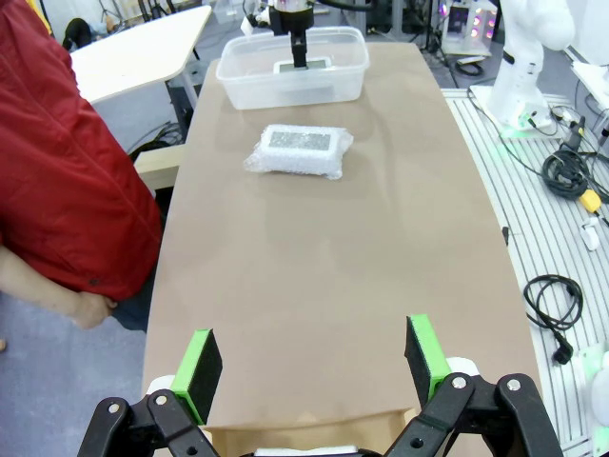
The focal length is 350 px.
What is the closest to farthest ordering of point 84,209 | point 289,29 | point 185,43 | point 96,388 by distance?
point 84,209 < point 289,29 < point 185,43 < point 96,388

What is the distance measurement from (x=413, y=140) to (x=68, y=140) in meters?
0.655

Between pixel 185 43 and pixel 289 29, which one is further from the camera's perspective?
pixel 185 43

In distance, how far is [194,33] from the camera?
104.3 cm

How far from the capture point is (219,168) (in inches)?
26.15

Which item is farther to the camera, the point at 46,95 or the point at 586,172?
the point at 586,172

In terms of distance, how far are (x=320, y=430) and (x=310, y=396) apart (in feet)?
0.163

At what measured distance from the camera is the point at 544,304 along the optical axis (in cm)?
58.6

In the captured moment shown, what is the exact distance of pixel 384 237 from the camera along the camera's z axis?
0.551m

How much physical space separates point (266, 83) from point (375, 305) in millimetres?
490

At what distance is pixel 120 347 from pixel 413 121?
1.557 metres

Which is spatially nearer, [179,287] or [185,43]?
[179,287]

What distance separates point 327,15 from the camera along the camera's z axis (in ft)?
9.558

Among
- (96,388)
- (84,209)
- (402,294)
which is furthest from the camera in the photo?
(96,388)

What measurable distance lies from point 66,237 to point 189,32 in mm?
911

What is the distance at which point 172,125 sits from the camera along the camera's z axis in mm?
2148

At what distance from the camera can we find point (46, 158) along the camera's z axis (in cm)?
44.3

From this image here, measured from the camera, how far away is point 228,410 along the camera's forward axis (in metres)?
0.429

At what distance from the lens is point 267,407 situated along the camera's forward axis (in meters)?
0.429

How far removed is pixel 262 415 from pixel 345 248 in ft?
0.927

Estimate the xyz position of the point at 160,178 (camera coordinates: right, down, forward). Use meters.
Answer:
(-0.752, -0.284, 1.648)

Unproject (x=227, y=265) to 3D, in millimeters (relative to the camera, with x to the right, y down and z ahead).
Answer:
(-129, 50, 550)

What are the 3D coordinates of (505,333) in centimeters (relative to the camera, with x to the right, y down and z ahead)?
(29.9, 15.0, 44.7)
